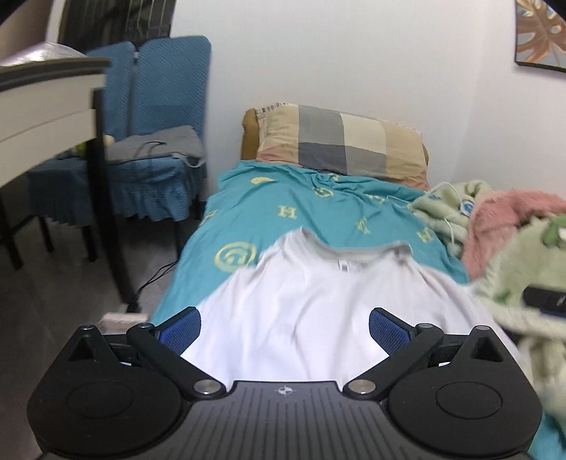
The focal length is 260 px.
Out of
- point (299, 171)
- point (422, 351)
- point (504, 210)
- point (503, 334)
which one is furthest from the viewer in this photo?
point (299, 171)

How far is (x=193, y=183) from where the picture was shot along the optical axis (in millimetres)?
955

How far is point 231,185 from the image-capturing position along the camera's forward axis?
70.2 centimetres

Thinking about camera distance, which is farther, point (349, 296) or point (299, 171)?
point (299, 171)

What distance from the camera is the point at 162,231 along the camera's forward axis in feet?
3.742

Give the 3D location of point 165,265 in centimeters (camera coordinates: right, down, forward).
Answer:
(-47.2, 7.6, 96.9)

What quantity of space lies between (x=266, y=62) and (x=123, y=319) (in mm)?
1143

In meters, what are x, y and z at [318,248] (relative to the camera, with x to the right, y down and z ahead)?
(0.054, 0.004, 0.428)

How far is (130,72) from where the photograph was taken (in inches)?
33.74

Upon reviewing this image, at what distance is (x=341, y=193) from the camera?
729 mm

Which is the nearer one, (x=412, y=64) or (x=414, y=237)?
(x=414, y=237)

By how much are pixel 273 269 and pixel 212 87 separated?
1049mm

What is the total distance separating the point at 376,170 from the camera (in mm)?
875

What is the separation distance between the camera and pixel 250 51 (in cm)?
92.8

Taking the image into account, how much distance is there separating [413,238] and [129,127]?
1.248 m

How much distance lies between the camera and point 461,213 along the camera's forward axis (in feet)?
1.976

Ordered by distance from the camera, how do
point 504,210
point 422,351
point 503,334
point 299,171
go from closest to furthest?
point 422,351
point 503,334
point 504,210
point 299,171

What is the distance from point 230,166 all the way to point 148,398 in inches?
49.37

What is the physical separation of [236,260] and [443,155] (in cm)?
125.3

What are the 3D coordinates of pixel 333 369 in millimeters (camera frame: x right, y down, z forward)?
(50, 129, 251)

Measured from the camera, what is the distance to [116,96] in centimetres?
87.9

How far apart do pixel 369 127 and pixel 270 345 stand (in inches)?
36.52

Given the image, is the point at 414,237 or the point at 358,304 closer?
the point at 358,304
